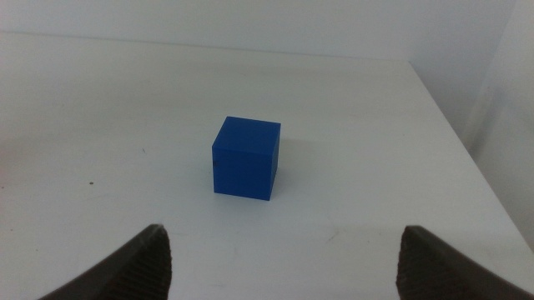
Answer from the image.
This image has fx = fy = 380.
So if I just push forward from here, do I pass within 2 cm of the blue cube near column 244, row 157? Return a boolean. false
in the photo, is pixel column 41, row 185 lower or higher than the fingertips higher
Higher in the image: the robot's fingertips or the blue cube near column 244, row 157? the blue cube near column 244, row 157
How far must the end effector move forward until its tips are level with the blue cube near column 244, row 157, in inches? 7.1
